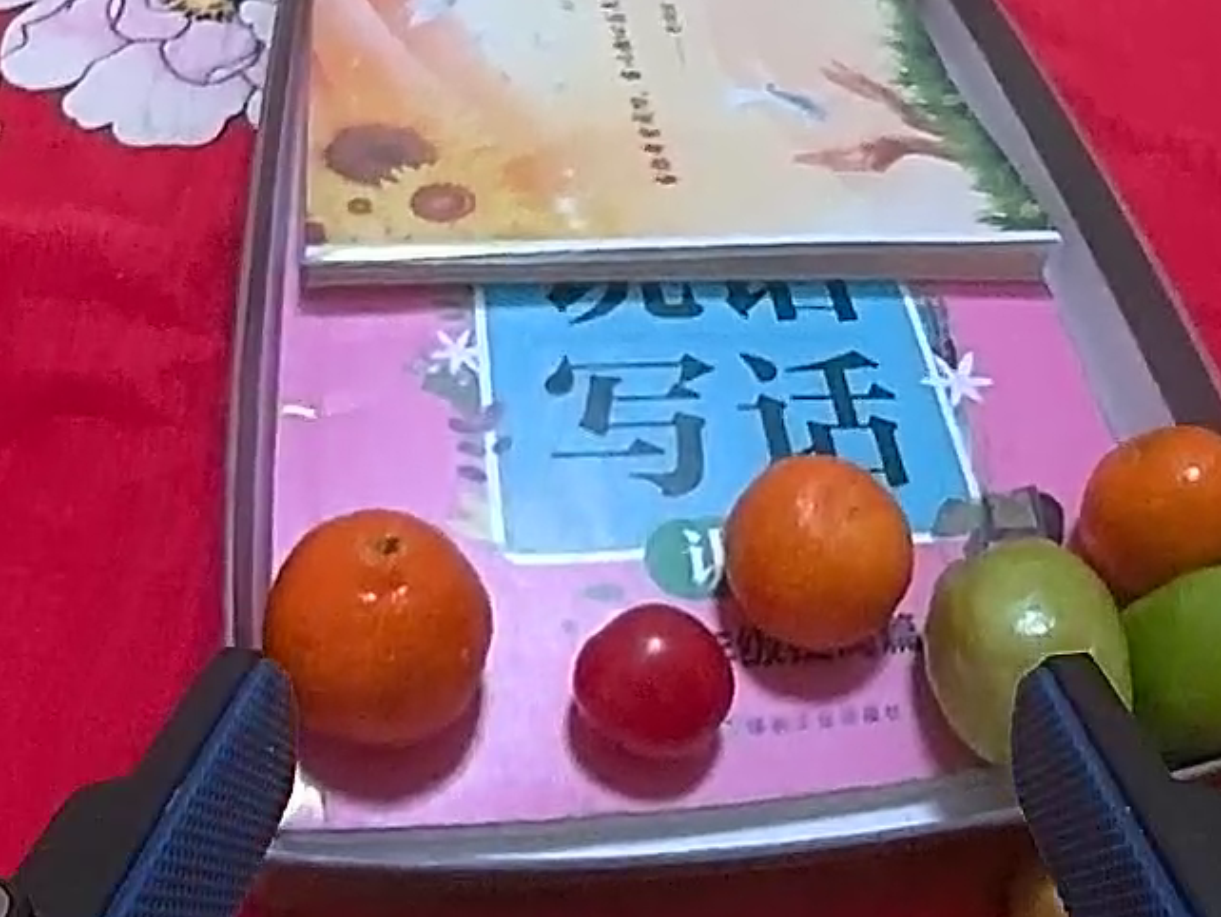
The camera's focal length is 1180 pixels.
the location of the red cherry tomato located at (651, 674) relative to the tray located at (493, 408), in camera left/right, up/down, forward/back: 36 millimeters to the right, 45 millimeters down and 58 millimeters back
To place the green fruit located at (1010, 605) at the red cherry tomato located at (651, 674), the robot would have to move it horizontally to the left in the image.
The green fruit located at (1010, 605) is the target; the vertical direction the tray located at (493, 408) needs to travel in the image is down.
